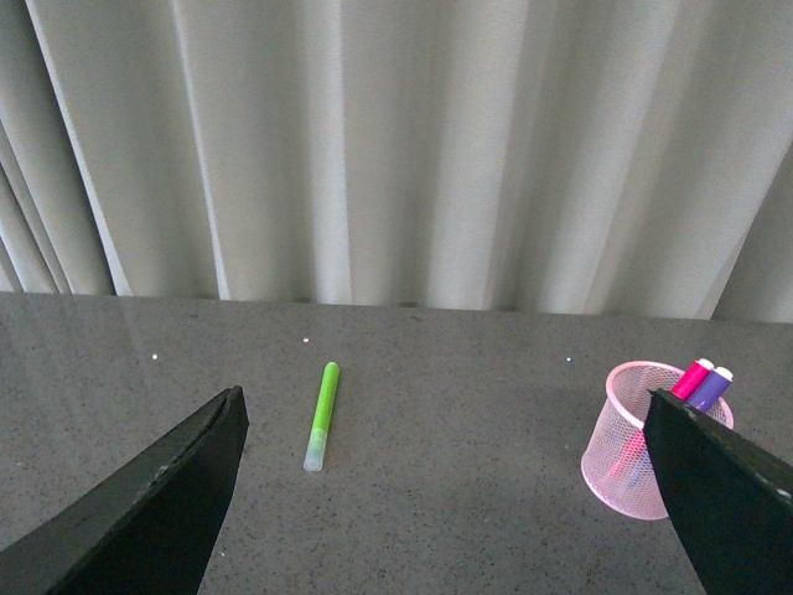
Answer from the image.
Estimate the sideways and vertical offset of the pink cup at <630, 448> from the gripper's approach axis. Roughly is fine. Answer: Right by 17cm, down by 21cm.
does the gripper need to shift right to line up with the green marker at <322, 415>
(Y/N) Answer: N.
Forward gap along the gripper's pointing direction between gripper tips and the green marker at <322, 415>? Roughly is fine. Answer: 28cm.
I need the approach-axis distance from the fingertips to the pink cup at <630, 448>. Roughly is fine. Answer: 19cm.
